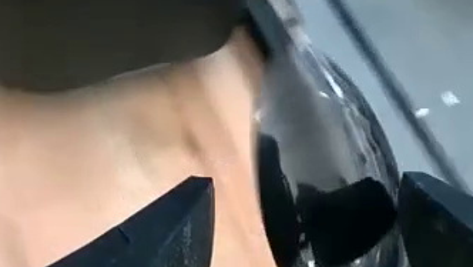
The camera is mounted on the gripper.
What is the fingertip distance to the dark spoon at <325, 202>? Report lengths in centimeters. Approximately 0.6 cm.
